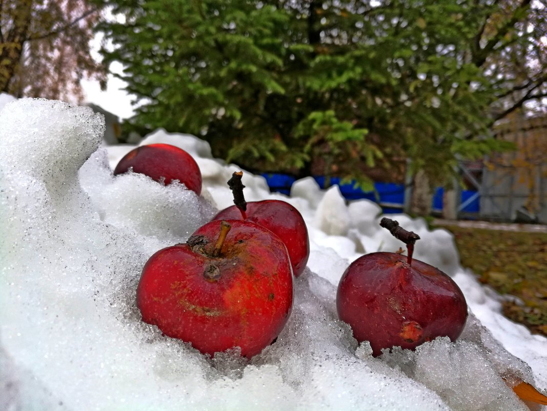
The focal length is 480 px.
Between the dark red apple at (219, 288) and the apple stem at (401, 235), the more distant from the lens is the apple stem.
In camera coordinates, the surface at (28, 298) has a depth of 5.4 inches.
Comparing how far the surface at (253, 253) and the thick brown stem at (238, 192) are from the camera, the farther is the thick brown stem at (238, 192).
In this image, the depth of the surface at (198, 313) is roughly 5.6 inches.
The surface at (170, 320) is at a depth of 5.7 inches.
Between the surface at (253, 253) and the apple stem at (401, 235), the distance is 2.3 inches.
